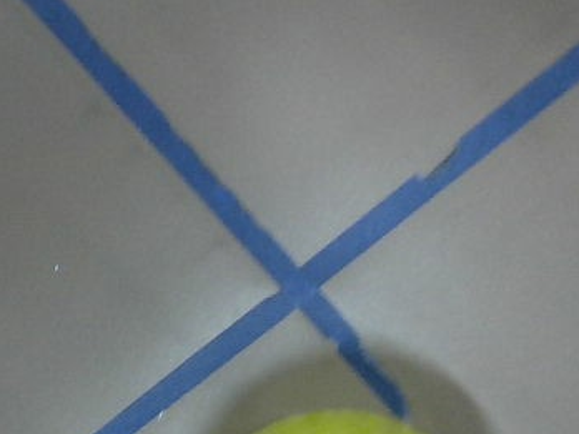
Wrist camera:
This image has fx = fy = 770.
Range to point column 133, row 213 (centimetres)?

25.9

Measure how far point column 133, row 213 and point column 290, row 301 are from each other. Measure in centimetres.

6.2

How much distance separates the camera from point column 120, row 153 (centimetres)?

25.3

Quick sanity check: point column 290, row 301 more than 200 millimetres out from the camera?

Yes.

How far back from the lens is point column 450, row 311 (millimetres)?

271

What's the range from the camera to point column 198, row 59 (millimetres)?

245

